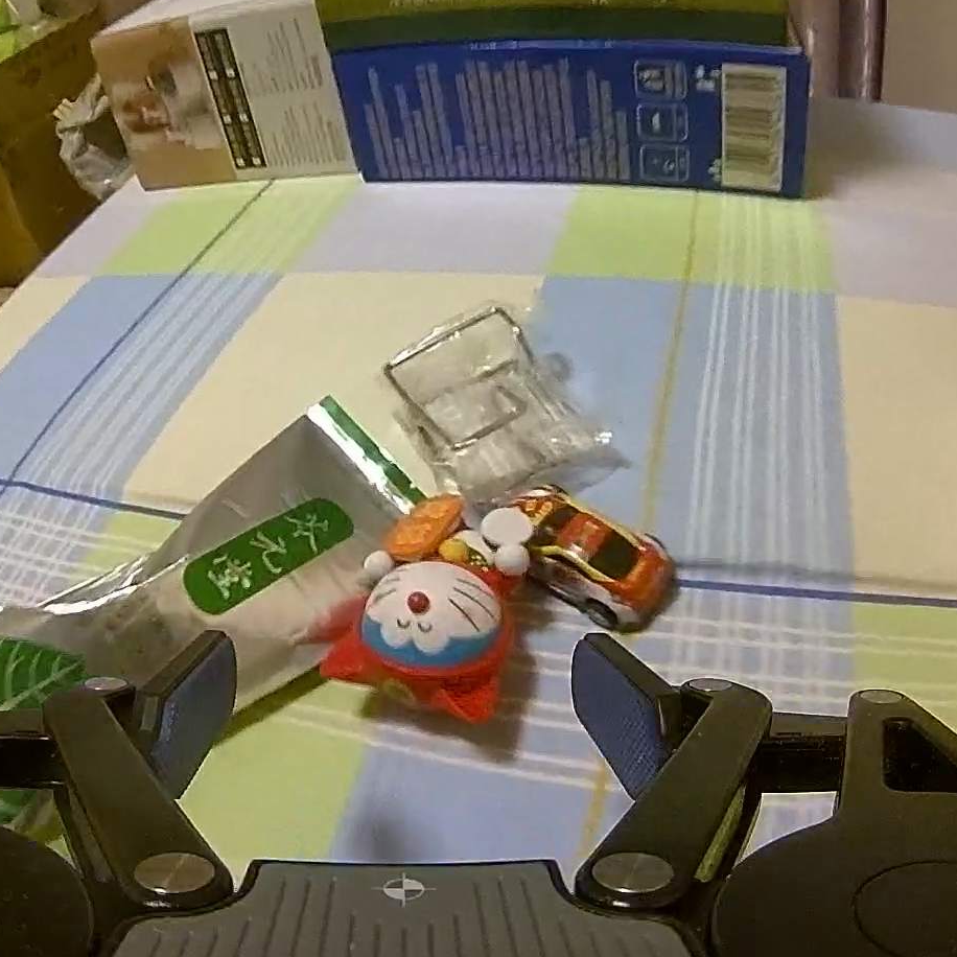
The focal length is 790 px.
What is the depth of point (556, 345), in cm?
34.3
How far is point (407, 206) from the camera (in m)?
0.46
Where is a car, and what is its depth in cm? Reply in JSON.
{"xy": [610, 569], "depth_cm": 23.7}
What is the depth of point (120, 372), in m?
0.39
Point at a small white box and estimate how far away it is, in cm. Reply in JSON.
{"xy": [215, 74], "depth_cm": 47.1}
